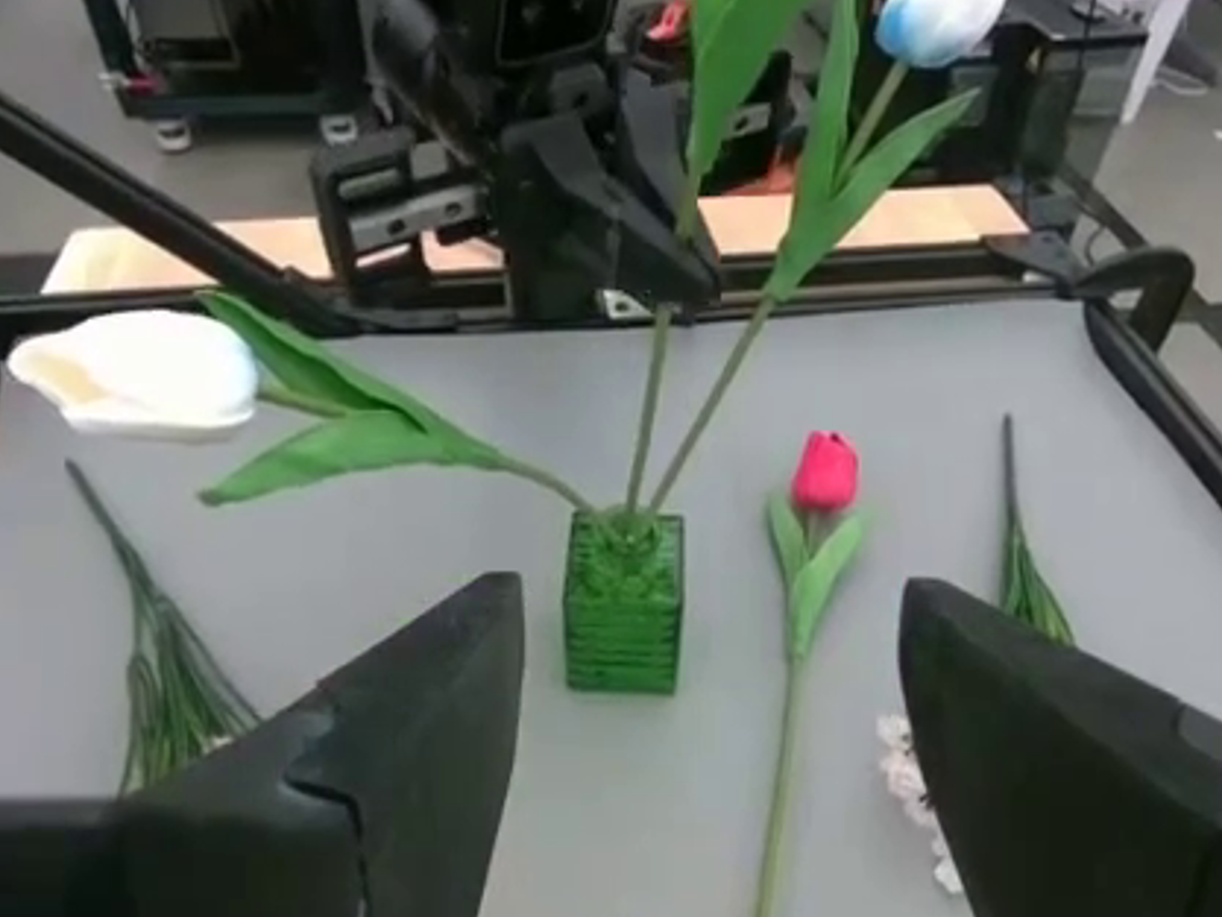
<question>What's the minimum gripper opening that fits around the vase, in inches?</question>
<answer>1.9</answer>
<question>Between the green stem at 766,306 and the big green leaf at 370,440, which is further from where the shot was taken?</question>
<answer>green stem</answer>
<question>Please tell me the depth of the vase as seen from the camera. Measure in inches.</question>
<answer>15.7</answer>
